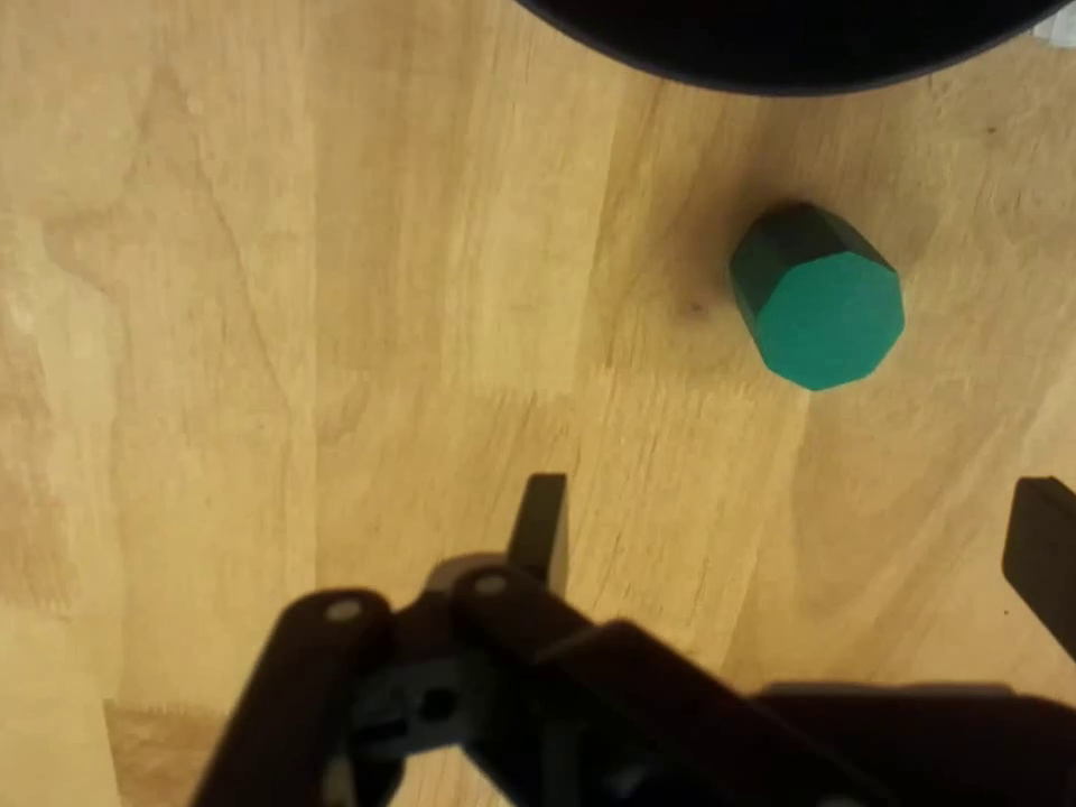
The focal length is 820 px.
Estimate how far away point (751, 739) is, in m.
0.078
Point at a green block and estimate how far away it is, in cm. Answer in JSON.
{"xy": [814, 281], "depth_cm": 20.2}
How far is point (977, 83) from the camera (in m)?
0.217
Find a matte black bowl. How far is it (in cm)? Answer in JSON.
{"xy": [744, 46], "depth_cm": 16.1}
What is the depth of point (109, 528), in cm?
27.0
